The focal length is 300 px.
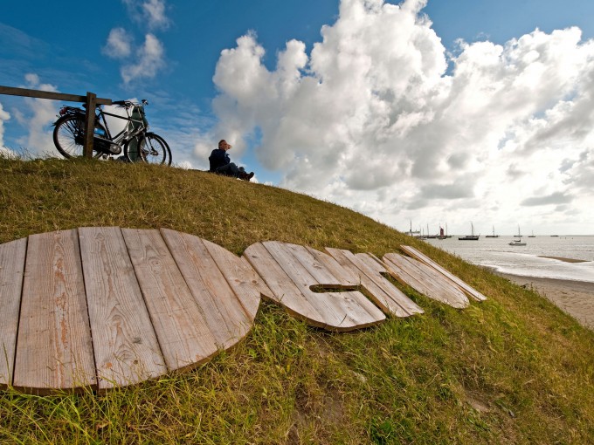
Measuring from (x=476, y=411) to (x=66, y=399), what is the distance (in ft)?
10.1

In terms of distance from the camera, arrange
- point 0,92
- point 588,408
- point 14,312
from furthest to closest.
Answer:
point 0,92 → point 588,408 → point 14,312

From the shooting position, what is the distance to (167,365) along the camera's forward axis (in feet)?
6.77

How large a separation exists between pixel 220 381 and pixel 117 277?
1371 mm

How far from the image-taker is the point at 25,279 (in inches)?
98.2

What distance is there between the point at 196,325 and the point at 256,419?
860 mm

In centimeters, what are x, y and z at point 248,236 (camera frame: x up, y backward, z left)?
(-22, -448, 73)

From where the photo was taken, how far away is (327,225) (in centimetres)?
664

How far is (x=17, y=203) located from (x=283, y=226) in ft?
12.8

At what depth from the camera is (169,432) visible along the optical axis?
1.74m

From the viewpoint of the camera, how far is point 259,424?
1.91m

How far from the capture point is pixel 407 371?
8.91 feet

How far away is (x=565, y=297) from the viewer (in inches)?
531

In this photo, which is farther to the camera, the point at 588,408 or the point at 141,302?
the point at 588,408

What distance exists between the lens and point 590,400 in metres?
3.34

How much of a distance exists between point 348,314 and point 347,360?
0.58 m

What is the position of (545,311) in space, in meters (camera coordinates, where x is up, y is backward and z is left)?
(-1.95, -6.48, -5.42)

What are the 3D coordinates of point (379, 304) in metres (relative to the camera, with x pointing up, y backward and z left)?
(-1.00, -3.65, -1.01)

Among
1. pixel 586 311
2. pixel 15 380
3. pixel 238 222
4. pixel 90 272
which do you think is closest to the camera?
pixel 15 380

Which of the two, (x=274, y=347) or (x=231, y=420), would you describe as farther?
(x=274, y=347)

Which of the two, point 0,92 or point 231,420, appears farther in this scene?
point 0,92

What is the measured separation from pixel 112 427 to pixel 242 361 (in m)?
0.90

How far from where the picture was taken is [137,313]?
7.76 ft
